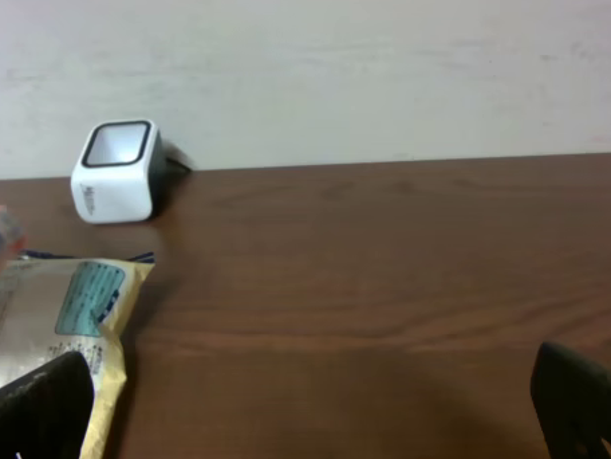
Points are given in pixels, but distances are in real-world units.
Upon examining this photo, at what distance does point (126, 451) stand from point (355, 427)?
0.456ft

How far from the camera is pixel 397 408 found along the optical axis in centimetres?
27.3

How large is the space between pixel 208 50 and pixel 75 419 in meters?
0.53

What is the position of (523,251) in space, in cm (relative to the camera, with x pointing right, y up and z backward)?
(20.5, -2.1, -40.8)

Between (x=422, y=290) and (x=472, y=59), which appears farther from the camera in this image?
(x=472, y=59)

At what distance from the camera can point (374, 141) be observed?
59.4 centimetres

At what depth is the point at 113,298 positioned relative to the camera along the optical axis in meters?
0.30

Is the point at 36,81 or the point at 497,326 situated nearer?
the point at 497,326

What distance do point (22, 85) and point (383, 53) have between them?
1.547 feet

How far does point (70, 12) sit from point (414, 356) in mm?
547

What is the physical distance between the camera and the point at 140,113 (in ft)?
1.91

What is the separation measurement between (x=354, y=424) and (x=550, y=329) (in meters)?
0.17

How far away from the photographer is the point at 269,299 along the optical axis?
371mm

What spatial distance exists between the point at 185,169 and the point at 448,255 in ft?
1.28

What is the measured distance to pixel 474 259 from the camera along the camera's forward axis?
1.320 feet

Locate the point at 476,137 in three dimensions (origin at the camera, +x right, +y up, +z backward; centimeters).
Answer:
(23.1, 12.4, -58.6)

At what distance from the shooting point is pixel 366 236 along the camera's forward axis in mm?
446

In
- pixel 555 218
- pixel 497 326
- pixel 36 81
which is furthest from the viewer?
pixel 36 81

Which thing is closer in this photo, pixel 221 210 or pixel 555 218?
pixel 555 218

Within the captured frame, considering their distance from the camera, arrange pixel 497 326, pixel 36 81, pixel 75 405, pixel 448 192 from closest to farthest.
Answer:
pixel 75 405 → pixel 497 326 → pixel 448 192 → pixel 36 81

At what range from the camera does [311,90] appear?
0.56 metres

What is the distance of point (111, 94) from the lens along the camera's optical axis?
1.869 ft

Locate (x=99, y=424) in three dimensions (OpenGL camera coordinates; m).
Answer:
(-0.121, -0.115, -0.253)
